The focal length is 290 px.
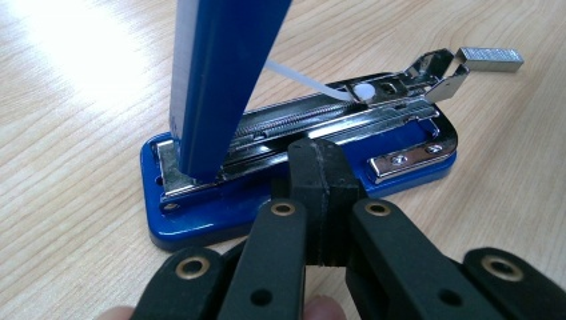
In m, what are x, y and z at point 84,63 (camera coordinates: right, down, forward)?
(-0.110, -0.054, 0.159)

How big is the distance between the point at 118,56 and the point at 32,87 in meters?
0.04

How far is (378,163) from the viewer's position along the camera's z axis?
0.12 m

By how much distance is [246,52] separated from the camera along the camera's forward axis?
6.4 centimetres

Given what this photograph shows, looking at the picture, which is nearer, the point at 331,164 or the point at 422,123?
the point at 331,164

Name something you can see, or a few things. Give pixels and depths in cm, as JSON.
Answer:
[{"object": "blue stapler", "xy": [258, 192], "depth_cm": 10.7}]

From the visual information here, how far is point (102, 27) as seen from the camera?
179 mm

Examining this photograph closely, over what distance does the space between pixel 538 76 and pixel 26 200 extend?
0.911 ft

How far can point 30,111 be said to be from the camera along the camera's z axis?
138 millimetres

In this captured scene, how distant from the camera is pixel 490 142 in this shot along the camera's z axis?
14.7cm

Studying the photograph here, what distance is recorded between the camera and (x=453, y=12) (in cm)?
21.9

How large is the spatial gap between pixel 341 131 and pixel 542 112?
0.449ft

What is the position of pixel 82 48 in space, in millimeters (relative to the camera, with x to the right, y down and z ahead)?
(-117, -65, 167)

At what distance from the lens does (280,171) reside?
0.10 metres

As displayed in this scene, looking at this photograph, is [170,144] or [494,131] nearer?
[170,144]

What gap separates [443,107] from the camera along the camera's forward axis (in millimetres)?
159

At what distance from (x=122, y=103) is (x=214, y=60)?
10.4 cm

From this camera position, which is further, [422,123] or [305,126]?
[422,123]
